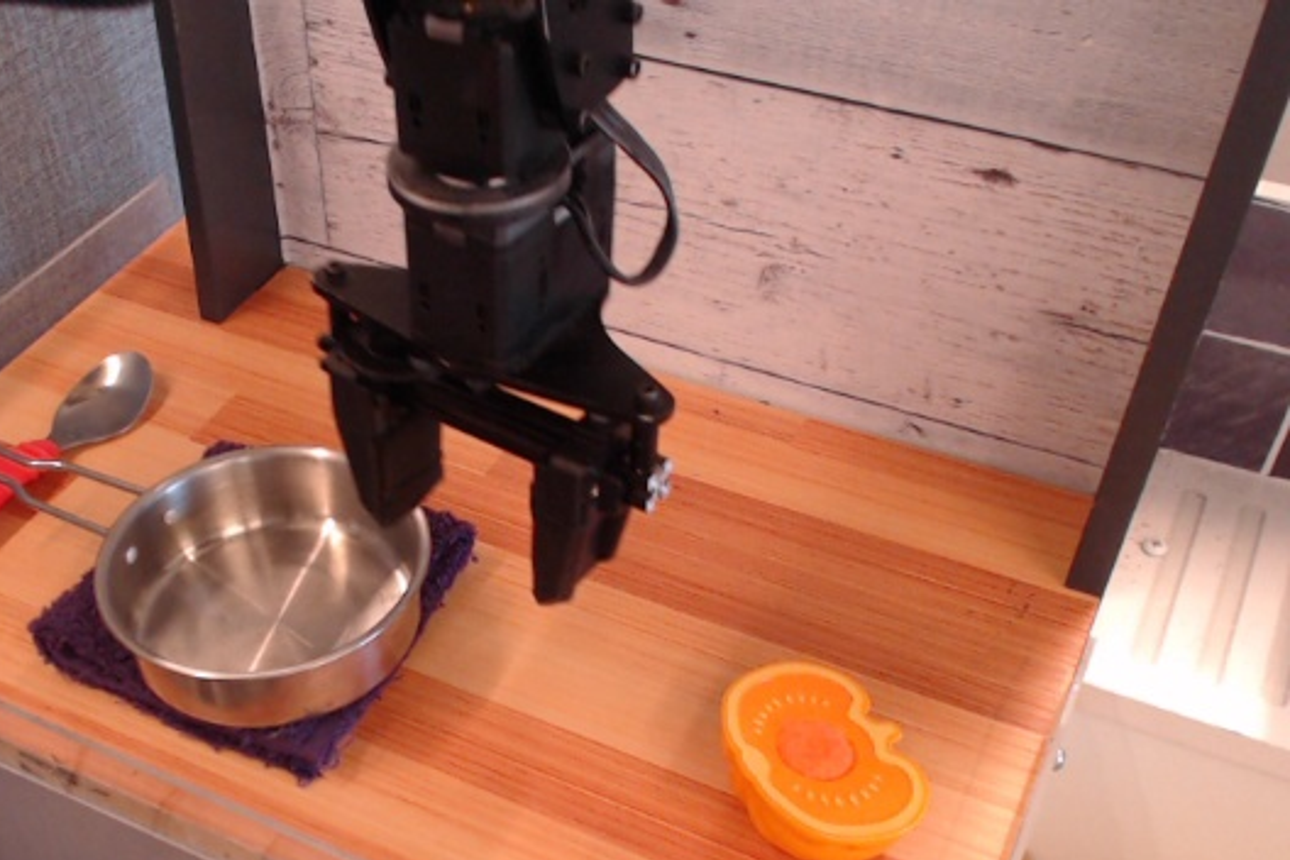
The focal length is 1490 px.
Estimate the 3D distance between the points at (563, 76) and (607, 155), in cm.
4.4
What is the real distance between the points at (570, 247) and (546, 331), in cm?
2.0
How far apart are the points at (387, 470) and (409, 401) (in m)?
0.02
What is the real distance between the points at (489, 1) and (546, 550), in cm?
12.7
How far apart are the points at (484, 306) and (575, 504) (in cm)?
5.0
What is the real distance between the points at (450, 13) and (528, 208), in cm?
4.2
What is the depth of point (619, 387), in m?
0.34
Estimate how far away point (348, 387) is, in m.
0.37
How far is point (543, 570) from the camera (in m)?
0.37
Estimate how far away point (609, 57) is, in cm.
31.4
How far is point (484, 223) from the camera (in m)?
0.31
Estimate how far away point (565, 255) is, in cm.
34.2
